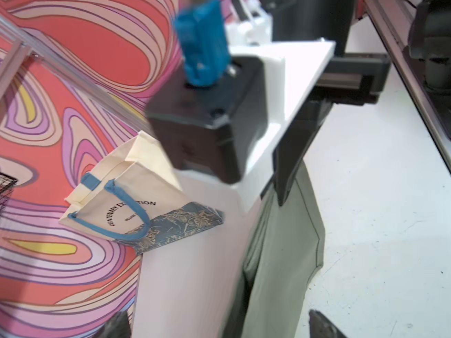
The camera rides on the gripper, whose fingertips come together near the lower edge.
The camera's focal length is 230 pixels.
What's the distance from my viewpoint to the plainer bag located at (130, 205)? Round it. Answer: 0.49 meters
teleop check: sideways distance from claw to the plainer bag located at (130, 205)? Round it. Answer: left: 0.18 meters
